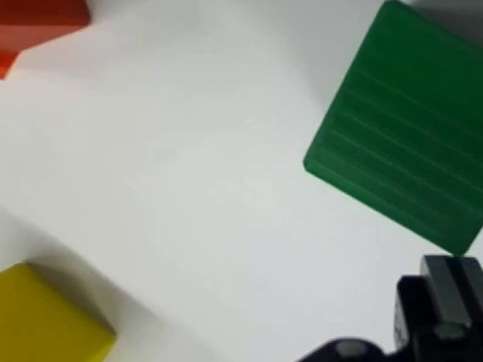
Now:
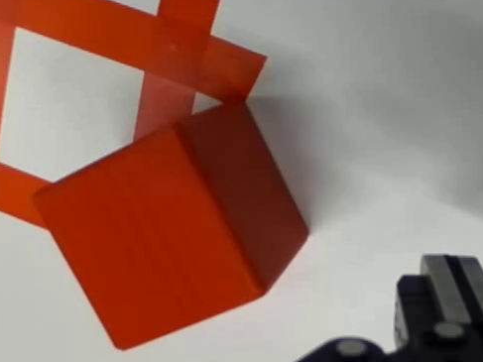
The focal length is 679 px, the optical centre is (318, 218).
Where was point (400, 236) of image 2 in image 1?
[171, 35]
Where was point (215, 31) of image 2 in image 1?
out of view
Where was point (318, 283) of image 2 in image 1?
[98, 74]
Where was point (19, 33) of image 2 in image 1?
out of view
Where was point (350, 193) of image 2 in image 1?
out of view
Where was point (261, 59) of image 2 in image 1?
out of view
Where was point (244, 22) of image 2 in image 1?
out of view
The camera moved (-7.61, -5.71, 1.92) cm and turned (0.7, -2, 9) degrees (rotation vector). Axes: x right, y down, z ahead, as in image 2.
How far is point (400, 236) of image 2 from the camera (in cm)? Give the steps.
In image 1: (171, 35)
Lens distortion: small
With the camera's turn undone = (171, 35) rotated by (-0.7, 2, -9) degrees = (170, 68)
Parallax in x = 170 − 400 = -230 px
Pixels from centre = 170 − 318 = -148 px
Depth = (focal length × move right − pixels from centre × move ahead) ÷ parallax = (679 × (-7.61) − (-148) × 1.92) ÷ (-230) = (-5167.19 − (-284.16)) ÷ (-230) = -4883.03 ÷ (-230) = 21.2 cm
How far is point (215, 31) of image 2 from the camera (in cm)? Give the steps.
In image 1: out of view, so can't triangulate
Estimated depth ≈ 20.7 cm
